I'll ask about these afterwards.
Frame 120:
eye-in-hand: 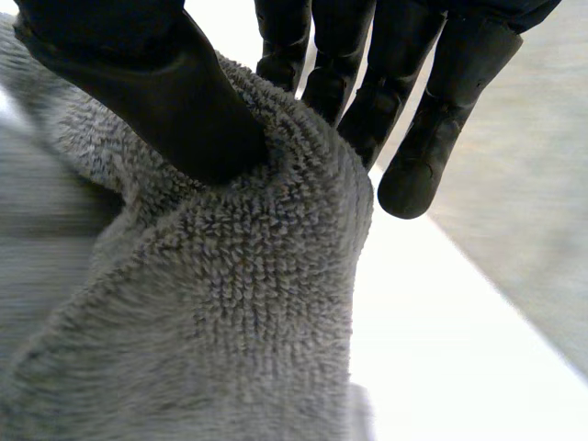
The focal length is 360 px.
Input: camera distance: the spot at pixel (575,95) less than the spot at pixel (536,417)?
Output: Nope.
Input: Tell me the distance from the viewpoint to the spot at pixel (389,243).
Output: 18.6 inches.
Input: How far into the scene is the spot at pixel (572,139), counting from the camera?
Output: 18.7 inches.
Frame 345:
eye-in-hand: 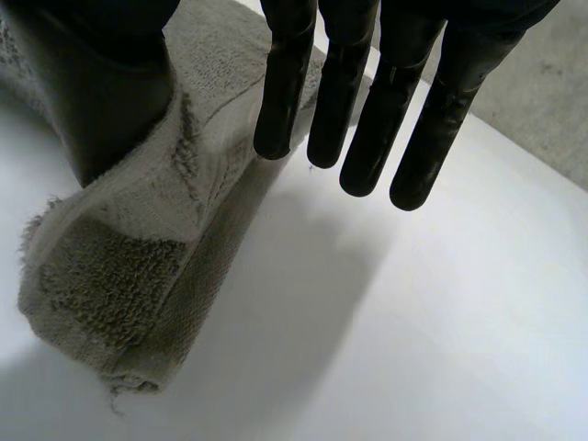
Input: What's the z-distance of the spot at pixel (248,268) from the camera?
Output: 11.9 inches.
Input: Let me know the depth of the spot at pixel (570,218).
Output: 19.7 inches.
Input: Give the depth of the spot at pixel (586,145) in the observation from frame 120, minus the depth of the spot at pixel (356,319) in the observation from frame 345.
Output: 6.1 inches.
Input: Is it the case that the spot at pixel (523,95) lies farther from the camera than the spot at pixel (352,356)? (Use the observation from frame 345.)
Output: Yep.
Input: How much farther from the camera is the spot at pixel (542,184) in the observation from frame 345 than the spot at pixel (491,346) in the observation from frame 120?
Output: 4.7 inches.
